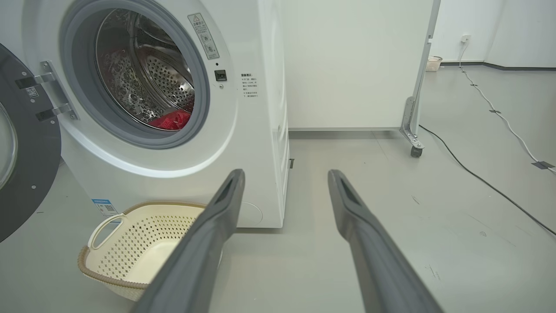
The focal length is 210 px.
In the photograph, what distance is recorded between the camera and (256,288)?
49.7 centimetres

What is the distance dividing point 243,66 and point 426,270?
0.61 m

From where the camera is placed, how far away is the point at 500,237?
54.5 cm

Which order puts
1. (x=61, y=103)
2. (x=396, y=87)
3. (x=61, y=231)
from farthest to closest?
(x=396, y=87) → (x=61, y=231) → (x=61, y=103)

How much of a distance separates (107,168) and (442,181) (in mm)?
1060

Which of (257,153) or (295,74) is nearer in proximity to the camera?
(257,153)

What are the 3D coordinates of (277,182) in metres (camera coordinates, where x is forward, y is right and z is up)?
(0.529, 0.003, -0.023)

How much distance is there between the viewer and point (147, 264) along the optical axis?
56.5 centimetres

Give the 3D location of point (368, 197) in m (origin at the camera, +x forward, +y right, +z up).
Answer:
(0.726, 0.315, -0.082)

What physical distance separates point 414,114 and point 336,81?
0.40 m

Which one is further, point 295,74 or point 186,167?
point 295,74

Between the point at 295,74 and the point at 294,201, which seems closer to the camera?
the point at 294,201

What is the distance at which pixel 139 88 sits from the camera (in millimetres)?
745

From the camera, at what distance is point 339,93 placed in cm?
94.1

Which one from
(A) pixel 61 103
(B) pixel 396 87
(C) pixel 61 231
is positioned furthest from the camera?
(B) pixel 396 87

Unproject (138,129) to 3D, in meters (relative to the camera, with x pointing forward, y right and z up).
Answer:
(0.527, -0.345, 0.109)

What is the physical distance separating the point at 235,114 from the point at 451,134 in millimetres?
1162

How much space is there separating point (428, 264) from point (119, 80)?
1.03 m

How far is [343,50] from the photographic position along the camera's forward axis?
0.85 metres

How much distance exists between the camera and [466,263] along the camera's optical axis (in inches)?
19.60

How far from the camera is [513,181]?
2.355 ft

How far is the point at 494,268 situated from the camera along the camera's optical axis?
0.48m

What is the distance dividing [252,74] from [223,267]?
0.46 metres
